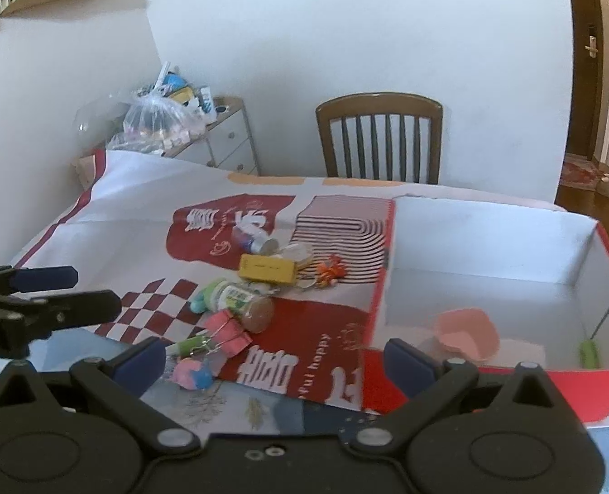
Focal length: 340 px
Operator: In terms of distance from the camera, does the tabletop near 134,207 exceed the pink heart dish near 466,334? Yes or no?
Robot: yes
Operator: Which one is closer to the lens, the green stick near 188,345 or point 412,33, in this image?
Robot: the green stick near 188,345
Operator: At what distance from the camera does the box near 486,234 appear?
Robot: about 36.8 cm
Operator: At what distance from the camera does point 134,65 appear?
Robot: about 107.2 cm
Operator: What depth does the camera see point 85,86 at?
Robot: about 87.9 cm
Operator: In terms of distance from the camera, by what margin does point 47,198 exceed point 539,261?
Robot: about 45.2 cm
Operator: Kindly provide the distance between the box near 486,234 and the pink heart dish near 466,334.
Robot: about 12.3 cm
